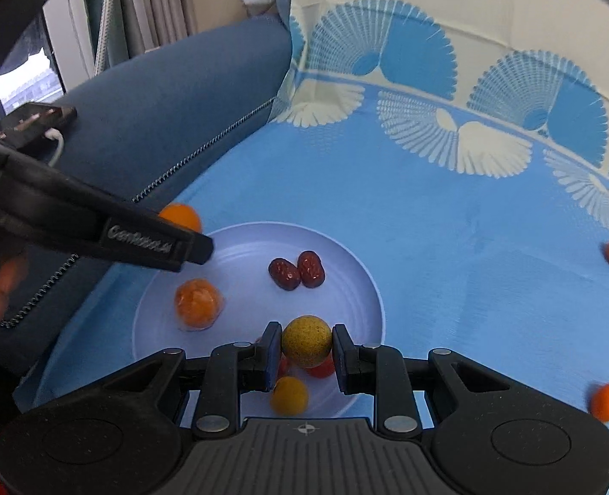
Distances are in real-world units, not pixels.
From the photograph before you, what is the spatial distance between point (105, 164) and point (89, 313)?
0.483ft

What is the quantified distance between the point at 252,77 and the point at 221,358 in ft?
1.524

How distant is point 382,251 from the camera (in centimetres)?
31.2

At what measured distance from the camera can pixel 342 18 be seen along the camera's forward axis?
44.7cm

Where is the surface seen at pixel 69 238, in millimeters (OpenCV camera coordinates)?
(-68, -3, 74)

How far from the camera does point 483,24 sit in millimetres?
360

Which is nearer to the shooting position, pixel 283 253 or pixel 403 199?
pixel 283 253

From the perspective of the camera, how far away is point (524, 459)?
37mm

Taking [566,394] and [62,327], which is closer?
[566,394]

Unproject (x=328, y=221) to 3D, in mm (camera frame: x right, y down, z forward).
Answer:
(25, -28, 343)

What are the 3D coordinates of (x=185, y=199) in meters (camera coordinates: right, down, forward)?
(-0.137, -0.055, 0.346)

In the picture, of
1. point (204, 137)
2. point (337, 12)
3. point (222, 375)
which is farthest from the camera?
point (337, 12)

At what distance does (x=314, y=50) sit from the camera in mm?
496

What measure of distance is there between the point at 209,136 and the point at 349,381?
387mm

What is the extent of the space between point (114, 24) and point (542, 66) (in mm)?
904

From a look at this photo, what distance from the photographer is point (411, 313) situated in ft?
0.860

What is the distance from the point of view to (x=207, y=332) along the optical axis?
25.2cm

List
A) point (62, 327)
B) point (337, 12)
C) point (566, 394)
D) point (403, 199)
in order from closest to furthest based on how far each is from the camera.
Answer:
point (566, 394)
point (62, 327)
point (403, 199)
point (337, 12)

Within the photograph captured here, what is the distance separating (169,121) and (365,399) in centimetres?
35.0

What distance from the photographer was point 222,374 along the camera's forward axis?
77 millimetres

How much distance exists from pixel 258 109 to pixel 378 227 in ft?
0.958

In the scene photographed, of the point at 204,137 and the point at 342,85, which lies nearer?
the point at 204,137

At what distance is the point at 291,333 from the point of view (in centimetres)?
13.1
